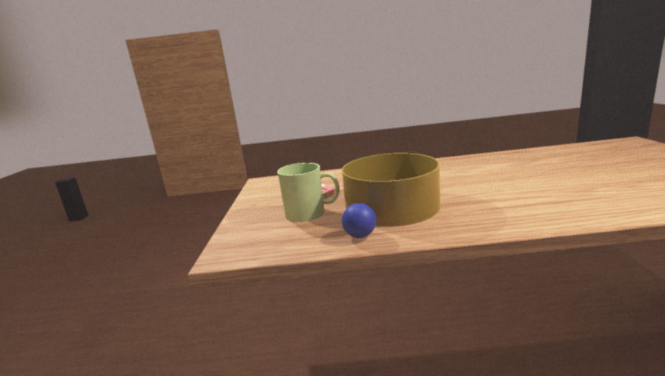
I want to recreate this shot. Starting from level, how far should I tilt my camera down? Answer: 19 deg
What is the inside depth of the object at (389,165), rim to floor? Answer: 10 cm
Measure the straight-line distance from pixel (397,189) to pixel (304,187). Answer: 20 cm
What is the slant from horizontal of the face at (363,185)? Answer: 89 deg
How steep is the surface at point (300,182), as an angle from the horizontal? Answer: 89 deg
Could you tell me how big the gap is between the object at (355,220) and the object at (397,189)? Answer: 2 cm
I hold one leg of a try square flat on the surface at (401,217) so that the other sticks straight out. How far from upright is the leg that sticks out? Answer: 90 deg
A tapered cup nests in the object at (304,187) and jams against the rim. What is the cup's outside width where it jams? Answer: 9 cm
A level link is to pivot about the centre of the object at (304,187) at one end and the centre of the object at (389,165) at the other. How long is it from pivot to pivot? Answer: 20 cm
